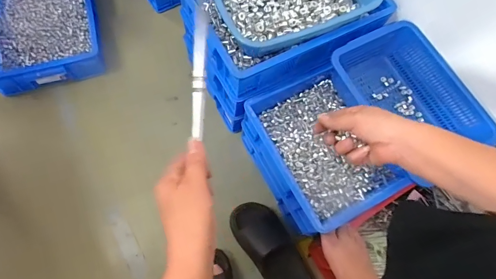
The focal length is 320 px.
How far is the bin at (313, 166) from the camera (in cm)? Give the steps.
Opposite edges: (280, 88), (354, 219)
Real size ~ 33.8 cm
Size in the image = sqrt((354 - 280)**2 + (219 - 88)**2) = 150 px
Distance = focal length * real size / size in the image = 320 * 33.8 / 150 = 72.1 cm
